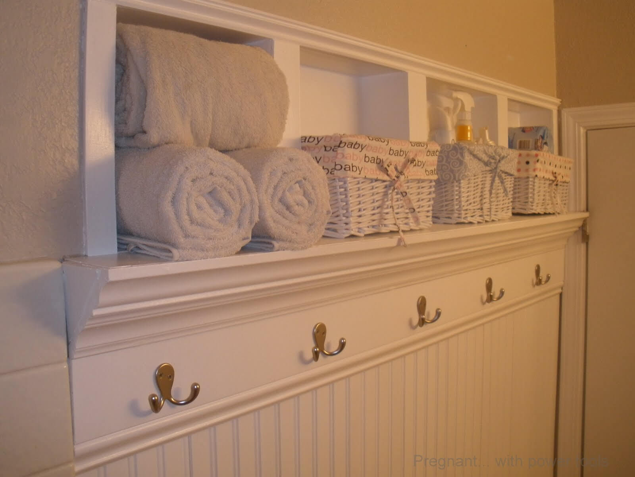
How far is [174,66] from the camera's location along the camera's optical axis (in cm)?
62

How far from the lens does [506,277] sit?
136 centimetres

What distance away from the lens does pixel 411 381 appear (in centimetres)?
109

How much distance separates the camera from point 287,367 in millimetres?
795

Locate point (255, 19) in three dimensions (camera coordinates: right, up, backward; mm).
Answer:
(-88, 310, -786)

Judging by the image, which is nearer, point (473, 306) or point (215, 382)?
point (215, 382)

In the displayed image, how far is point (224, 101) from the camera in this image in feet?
2.18

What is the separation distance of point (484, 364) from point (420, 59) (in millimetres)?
725

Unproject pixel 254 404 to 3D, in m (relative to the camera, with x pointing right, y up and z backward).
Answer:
(-0.09, -0.23, -0.76)

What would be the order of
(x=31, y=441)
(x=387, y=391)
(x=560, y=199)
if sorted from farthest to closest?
(x=560, y=199) > (x=387, y=391) > (x=31, y=441)

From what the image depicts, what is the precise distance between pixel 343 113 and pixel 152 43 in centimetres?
53

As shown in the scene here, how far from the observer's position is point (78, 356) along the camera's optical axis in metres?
0.59

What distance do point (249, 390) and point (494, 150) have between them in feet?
2.43

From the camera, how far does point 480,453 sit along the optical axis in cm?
133

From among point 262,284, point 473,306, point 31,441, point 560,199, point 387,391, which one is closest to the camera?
point 31,441

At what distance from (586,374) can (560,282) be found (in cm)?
34

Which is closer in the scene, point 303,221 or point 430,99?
point 303,221

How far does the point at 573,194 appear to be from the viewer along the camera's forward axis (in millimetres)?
1799

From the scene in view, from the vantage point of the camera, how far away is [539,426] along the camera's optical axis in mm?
1652

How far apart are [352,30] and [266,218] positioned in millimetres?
545

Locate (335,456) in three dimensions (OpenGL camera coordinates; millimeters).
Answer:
(31, -362, -923)

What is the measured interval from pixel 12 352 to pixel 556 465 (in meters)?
1.76

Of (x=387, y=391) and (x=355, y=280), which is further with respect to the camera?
(x=387, y=391)
